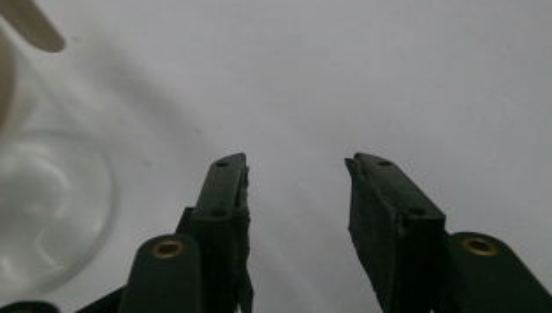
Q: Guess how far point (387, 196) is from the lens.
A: 8 centimeters.
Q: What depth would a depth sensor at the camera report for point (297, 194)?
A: The camera is 17 centimeters from point (297, 194).
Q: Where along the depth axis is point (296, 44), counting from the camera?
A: Its depth is about 20 centimeters.
